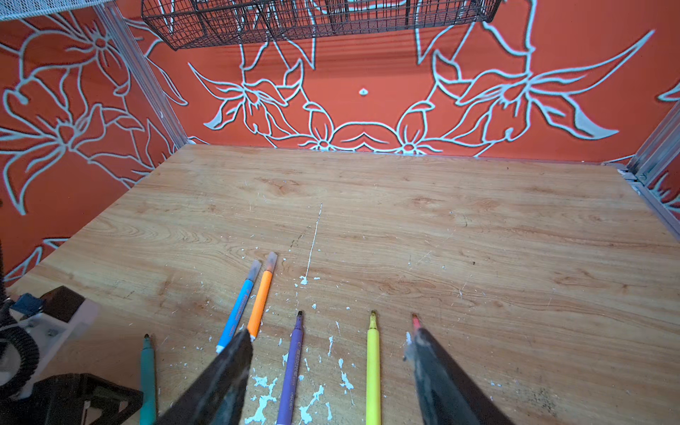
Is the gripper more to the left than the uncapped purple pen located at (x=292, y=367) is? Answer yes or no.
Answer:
no
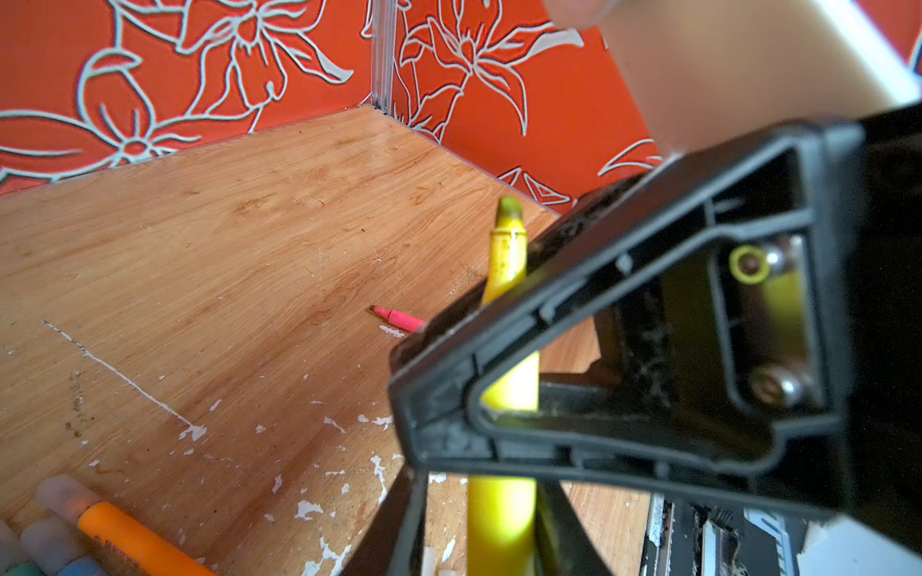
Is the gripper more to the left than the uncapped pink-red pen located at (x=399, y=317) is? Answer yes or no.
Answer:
no
